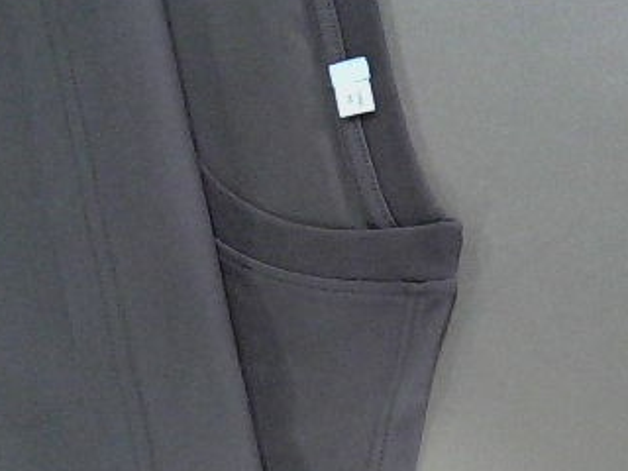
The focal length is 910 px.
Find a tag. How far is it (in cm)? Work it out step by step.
Position in the image: (350, 75)
Edge pixels: (347, 59), (358, 115)
Size in the image = sqrt((358 - 347)^2 + (115 - 59)^2) = 57 px
Actual size ≈ 1.9 cm
Depth = focal length * actual size / size in the image = 910 * 1.9 / 57 = 30.3 cm
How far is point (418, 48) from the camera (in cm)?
29.9
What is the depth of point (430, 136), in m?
0.298
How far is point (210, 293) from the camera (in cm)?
30.8
